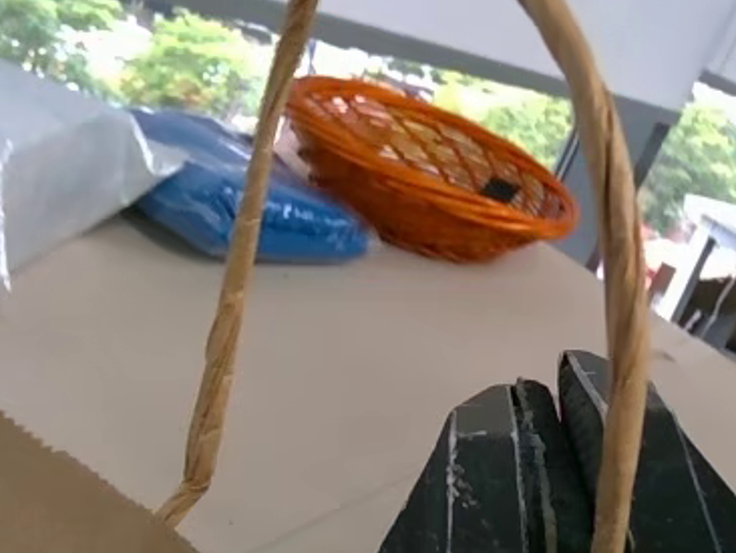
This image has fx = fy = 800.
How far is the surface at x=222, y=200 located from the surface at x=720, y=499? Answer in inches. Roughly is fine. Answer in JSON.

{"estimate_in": 19}

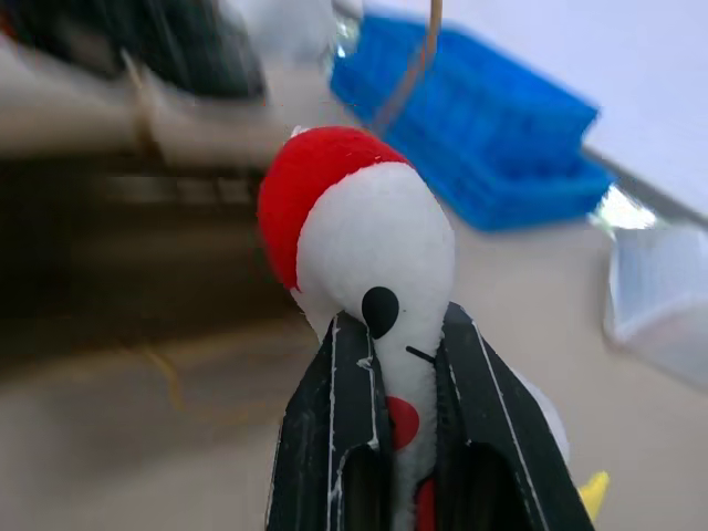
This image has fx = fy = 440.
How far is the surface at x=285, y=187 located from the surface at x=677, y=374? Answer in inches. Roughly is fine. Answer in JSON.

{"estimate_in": 16}

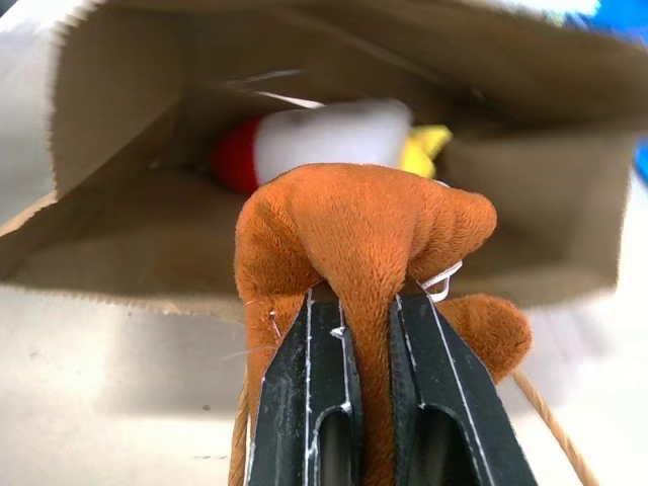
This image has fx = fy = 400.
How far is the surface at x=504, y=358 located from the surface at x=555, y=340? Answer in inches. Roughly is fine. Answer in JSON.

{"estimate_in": 7}

